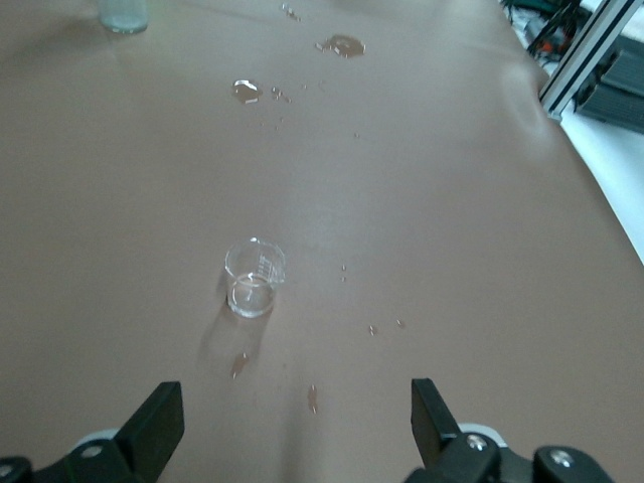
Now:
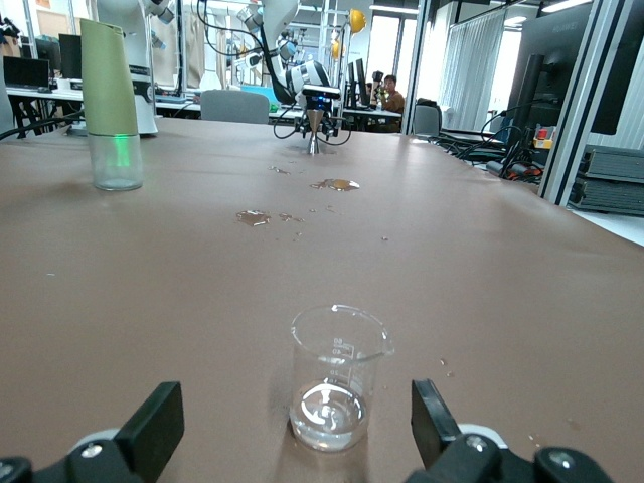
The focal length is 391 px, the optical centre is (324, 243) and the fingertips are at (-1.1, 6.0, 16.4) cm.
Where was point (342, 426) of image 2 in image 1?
[257, 305]
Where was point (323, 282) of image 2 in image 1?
[284, 187]
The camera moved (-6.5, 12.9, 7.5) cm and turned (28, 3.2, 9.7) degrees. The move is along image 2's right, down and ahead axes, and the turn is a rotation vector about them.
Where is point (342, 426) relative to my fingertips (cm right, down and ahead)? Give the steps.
In image 1: (257, 305)
Lens distortion: small
Without the rotation = (257, 305) rotated by (-28, -3.2, -9.7) degrees = (248, 556)
Parallax in y = 556 - 426 = 130 px
Pixels from centre = 556 - 243 = 313 px
Depth = (focal length × move down - pixels from centre × move ahead) / parallax = (391 × 12.9 - 313 × 7.5) / 130 = (5043.9 - 2347.5) / 130 = 2696.4 / 130 = 20.7 cm
Right of the camera = (x - centre x) × depth / focal length = (342 - 324) × 20.7 / 391 = 1.0 cm
Down from the camera = (y - centre y) × depth / focal length = (426 - 243) × 20.7 / 391 = 9.7 cm
Offset = (right, down, depth) - fingertips = (1.0, 9.7, 20.7) - (-1.1, 6.0, 16.4) = (2.1, 3.7, 4.3) cm
Between the fingers? no
